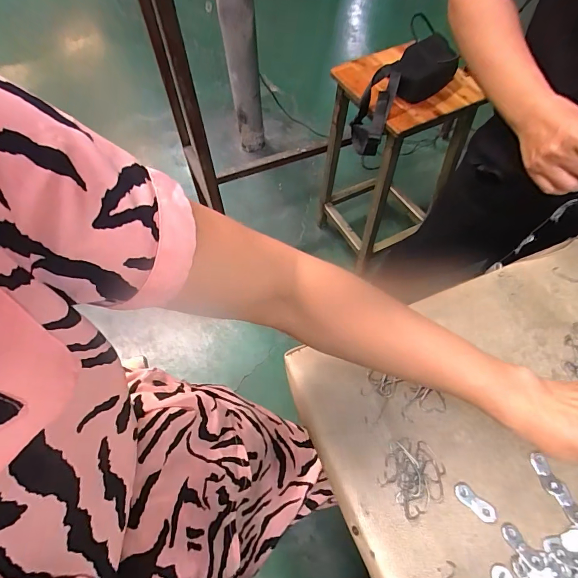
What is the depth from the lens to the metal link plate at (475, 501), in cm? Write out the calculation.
Edges: (455, 485), (496, 521)
True span across the line of sight ≈ 5.0 cm
Span in pixels = sqrt((496 - 455)^2 + (521 - 485)^2) = 55 px
Focal length ≈ 380 px
Depth = focal length * true span / span in pixels = 380 * 5.0 / 55 = 34.5 cm
